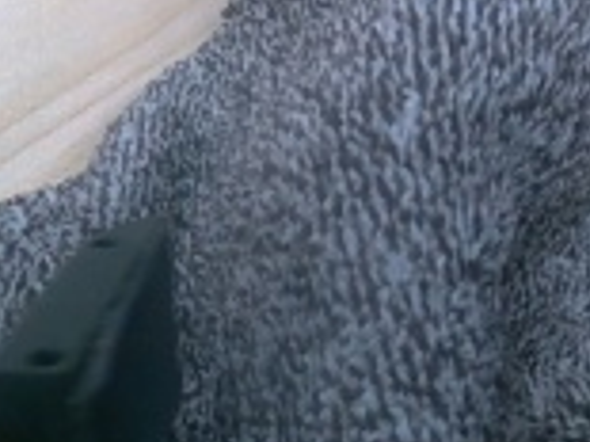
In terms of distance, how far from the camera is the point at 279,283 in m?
0.083

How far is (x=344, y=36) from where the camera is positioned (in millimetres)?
94

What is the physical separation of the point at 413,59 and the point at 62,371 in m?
0.047

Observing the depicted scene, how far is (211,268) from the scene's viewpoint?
0.298 ft

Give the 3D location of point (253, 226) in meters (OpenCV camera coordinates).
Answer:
(-0.004, 0.001, 0.088)

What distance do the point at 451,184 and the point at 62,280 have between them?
0.128ft

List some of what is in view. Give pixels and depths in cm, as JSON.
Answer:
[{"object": "soft grey cloth", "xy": [386, 241], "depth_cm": 7.9}]

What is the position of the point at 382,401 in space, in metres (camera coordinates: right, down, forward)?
(0.008, 0.016, 0.074)

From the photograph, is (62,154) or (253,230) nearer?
(253,230)

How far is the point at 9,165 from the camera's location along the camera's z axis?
5.80 inches

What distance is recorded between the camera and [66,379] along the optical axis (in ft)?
0.216

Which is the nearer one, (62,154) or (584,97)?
(584,97)

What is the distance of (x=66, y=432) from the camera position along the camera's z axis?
0.065m

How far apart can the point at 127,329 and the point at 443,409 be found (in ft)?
0.096

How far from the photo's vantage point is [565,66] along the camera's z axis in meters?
0.088

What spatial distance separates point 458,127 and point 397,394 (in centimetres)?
2.8

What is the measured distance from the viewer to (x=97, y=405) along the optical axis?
0.067 m
